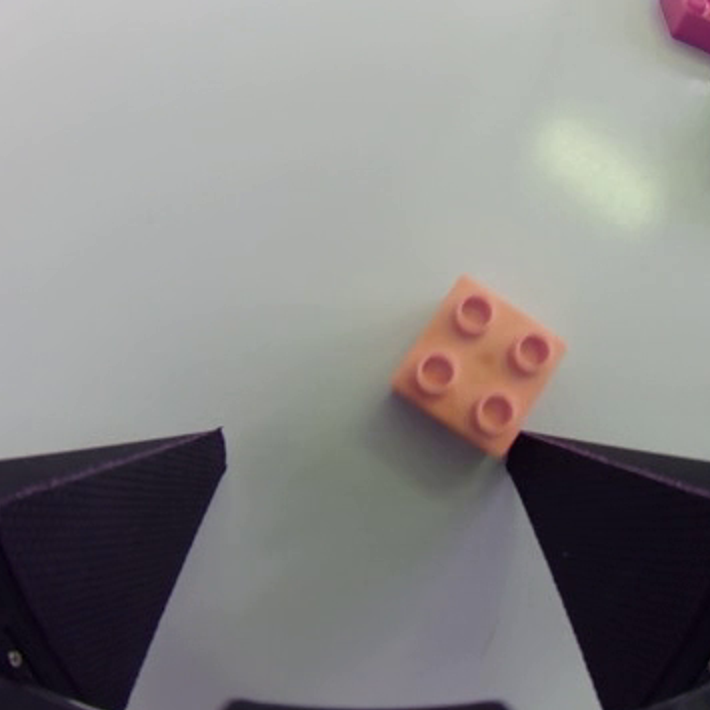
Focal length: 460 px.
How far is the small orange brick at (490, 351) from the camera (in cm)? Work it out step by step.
Actual size ~ 3.0 cm
Edge pixels: (442, 423), (518, 310)
Size in the image = sqrt((518 - 442)**2 + (423 - 310)**2) = 136 px
Distance from the camera = focal length * actual size / size in the image = 460 * 3.0 / 136 = 10.1 cm
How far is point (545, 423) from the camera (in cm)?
11.4
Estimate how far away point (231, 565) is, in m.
0.113
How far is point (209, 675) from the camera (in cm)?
10.5
